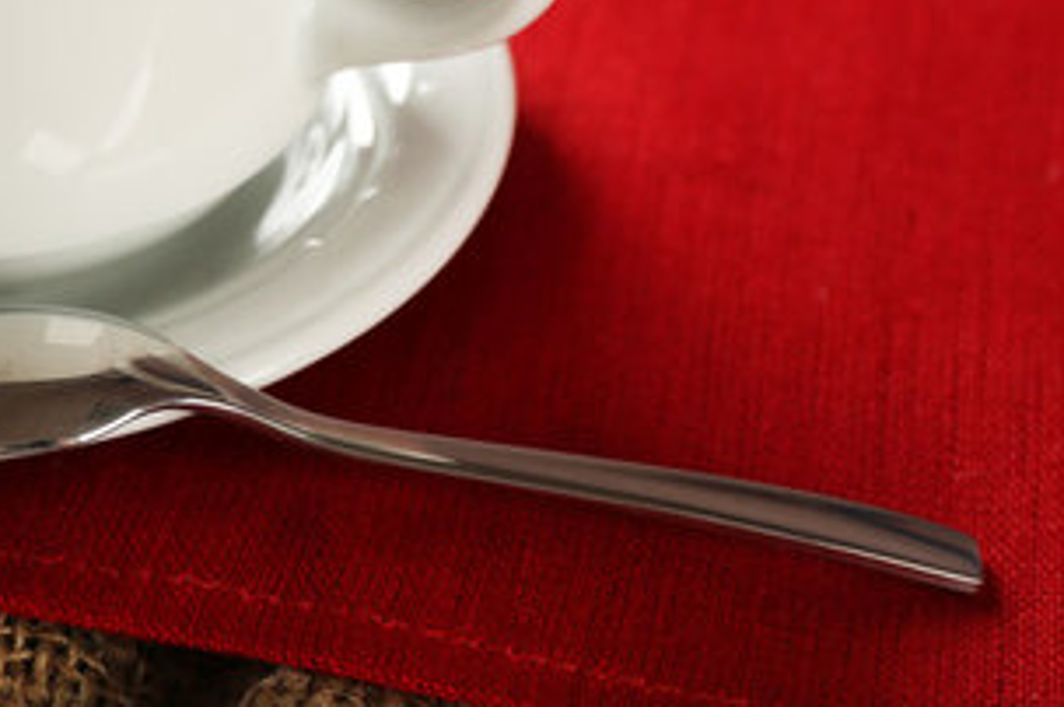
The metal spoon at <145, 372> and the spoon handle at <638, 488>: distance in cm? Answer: 5.0
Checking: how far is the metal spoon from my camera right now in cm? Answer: 34.3
